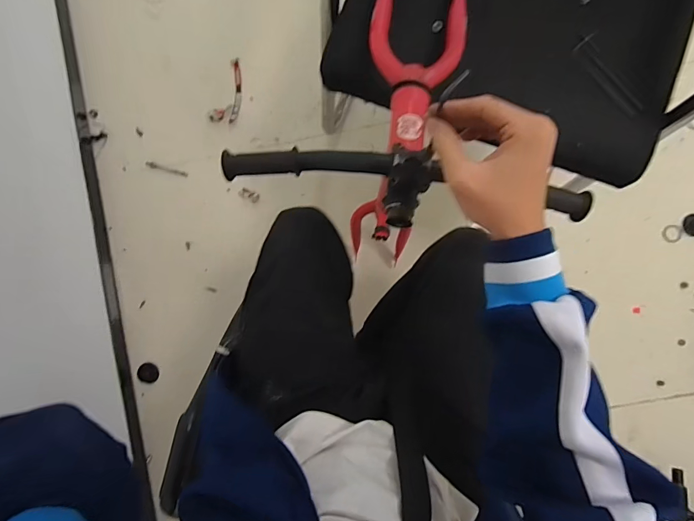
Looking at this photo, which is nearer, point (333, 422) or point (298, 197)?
point (333, 422)

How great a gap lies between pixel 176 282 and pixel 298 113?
54.0 centimetres

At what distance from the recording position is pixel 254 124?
1.047 meters

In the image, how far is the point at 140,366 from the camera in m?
1.004

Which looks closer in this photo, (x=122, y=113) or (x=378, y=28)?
(x=378, y=28)

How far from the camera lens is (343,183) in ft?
3.570

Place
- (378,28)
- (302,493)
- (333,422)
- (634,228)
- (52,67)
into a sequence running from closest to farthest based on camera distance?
(302,493)
(333,422)
(378,28)
(52,67)
(634,228)

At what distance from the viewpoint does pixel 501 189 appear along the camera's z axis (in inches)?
12.17

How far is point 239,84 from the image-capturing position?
104.0 cm

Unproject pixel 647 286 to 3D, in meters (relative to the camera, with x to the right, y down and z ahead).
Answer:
(0.739, 0.067, 1.012)

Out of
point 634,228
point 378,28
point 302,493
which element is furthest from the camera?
point 634,228

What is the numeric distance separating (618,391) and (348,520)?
37.95 inches

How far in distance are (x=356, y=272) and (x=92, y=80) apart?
2.821ft

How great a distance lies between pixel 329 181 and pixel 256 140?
0.215m

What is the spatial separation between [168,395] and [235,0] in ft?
3.286

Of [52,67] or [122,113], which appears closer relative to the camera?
[52,67]

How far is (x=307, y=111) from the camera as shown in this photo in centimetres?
103.3

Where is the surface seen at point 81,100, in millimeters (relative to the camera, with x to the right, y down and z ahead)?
(-692, -412, 1035)

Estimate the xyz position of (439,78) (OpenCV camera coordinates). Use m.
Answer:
(0.115, -0.228, 0.517)

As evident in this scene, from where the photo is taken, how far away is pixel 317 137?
1037 millimetres

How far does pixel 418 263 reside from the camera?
0.683 m

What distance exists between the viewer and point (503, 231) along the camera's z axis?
0.315 meters

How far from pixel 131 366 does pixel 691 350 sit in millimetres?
1385
